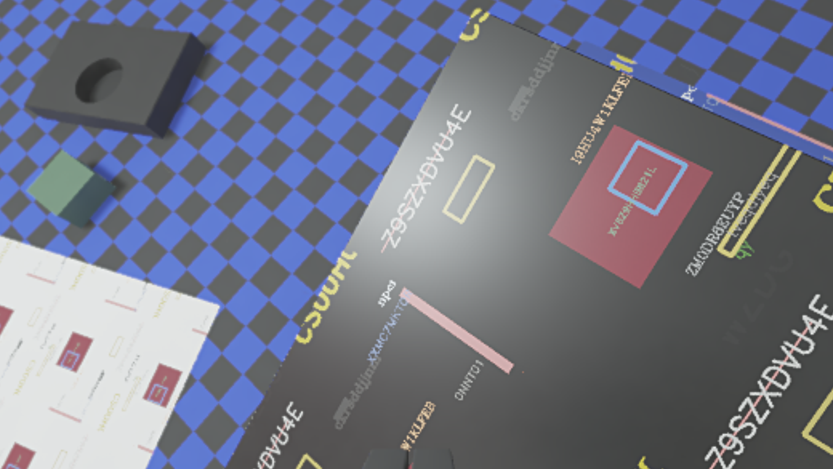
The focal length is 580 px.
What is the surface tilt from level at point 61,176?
0°
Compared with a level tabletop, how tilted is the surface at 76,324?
0°
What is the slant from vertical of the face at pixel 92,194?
0°
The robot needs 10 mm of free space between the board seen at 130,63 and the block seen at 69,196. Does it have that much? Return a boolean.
True
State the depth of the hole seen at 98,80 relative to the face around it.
9 mm
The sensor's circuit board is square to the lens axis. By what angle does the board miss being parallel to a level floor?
29°
